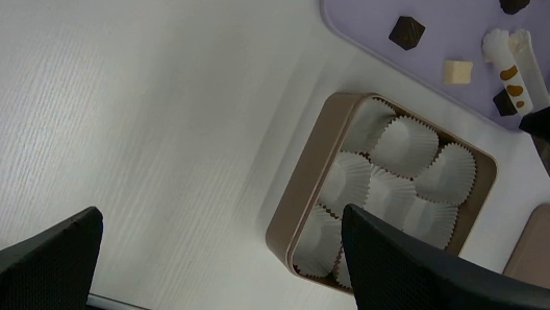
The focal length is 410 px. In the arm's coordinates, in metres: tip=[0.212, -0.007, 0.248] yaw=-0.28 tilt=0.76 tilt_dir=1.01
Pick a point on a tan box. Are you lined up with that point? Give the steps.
Tan box: at (326, 138)
Going straight down, the gripper lands at: (156, 138)
Offset right in the image: about 0.158 m
Offset up in the image: about -0.002 m
Image right, in the arm's axes = (cos(yaw), sin(yaw)) = (cos(-0.28), sin(-0.28)) = (0.961, -0.276)
Image up, in the arm's axes = (-sin(yaw), cos(yaw)) = (0.276, 0.961)
Move = offset right * image right + offset up * image up = 0.158 * (0.961, -0.276) + (-0.002) * (0.276, 0.961) = (0.151, -0.046) m
New position = tip + move = (0.212, -0.007) + (0.151, -0.046) = (0.363, -0.053) m
Length of the move = sqrt(0.151^2 + (-0.046)^2) = 0.158 m
Lined up (within 0.02 m)? 0.158 >= 0.02, so no
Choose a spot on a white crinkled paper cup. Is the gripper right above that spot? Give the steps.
White crinkled paper cup: at (405, 149)
Going straight down, the gripper lands at: (156, 138)
Offset right in the image: about 0.254 m
Offset up in the image: about -0.019 m
Image right, in the arm's axes = (cos(yaw), sin(yaw)) = (cos(-0.28), sin(-0.28)) = (0.961, -0.276)
Image up, in the arm's axes = (-sin(yaw), cos(yaw)) = (0.276, 0.961)
Move = offset right * image right + offset up * image up = 0.254 * (0.961, -0.276) + (-0.019) * (0.276, 0.961) = (0.239, -0.088) m
New position = tip + move = (0.212, -0.007) + (0.239, -0.088) = (0.451, -0.095) m
Length of the move = sqrt(0.239^2 + (-0.088)^2) = 0.255 m
Lined up (within 0.02 m)? 0.255 >= 0.02, so no
